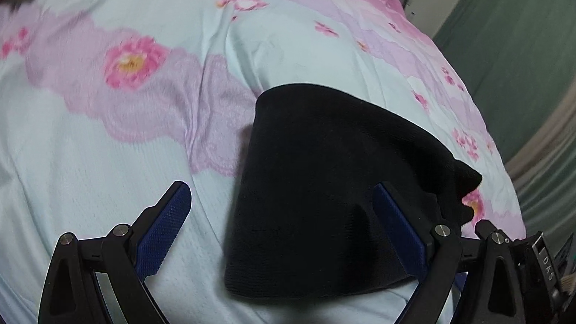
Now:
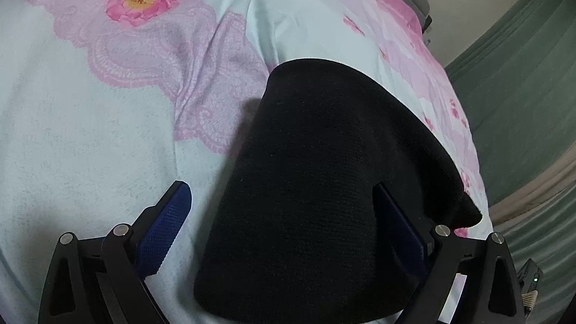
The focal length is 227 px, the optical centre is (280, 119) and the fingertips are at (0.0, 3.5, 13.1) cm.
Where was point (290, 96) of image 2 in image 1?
[273, 123]
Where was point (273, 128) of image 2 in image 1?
[262, 151]
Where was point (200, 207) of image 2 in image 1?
[224, 219]
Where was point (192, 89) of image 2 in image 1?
[195, 130]
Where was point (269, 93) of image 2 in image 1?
[257, 121]
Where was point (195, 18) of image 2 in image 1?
[183, 70]
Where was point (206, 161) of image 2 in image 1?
[220, 184]
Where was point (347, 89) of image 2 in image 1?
[323, 107]
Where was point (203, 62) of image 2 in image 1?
[198, 106]
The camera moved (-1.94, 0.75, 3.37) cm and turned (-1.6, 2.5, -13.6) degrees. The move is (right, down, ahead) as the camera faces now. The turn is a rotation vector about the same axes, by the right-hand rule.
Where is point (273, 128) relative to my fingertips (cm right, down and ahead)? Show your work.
In image 1: (262, 151)
Lens distortion: small
Without the rotation = (262, 151) rotated by (1.6, -2.5, 13.6) degrees = (246, 138)
Parallax in x = 246 - 273 = -27 px
Pixels from centre = 246 - 280 = -34 px
Depth = (focal length * move right - pixels from centre * move ahead) / parallax = (227 * (-1.94) - (-34) * 3.37) / (-27) = (-440.38 - (-114.58)) / (-27) = -325.8 / (-27) = 12.1 cm
Right of the camera = (x - centre x) * depth / focal length = (273 - 280) * 12.1 / 227 = -0.4 cm
Down from the camera = (y - centre y) * depth / focal length = (128 - 119) * 12.1 / 227 = 0.5 cm
From the fingertips = (right, down, depth) - fingertips = (-0.4, 0.5, 12.1) - (0.0, 3.5, 13.1) = (-0.4, -3.0, -1.0) cm
Between the fingers? no
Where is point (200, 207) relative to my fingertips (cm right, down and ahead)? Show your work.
In image 1: (224, 219)
Lens distortion: too large to triangulate
Depth by eye: about 11.2 cm
Right of the camera: about -4.4 cm
Down from the camera: about 4.8 cm
From the fingertips = (right, down, depth) - fingertips = (-4.4, 4.8, 11.2) - (0.0, 3.5, 13.1) = (-4.4, 1.3, -1.9) cm
Between the fingers? maybe
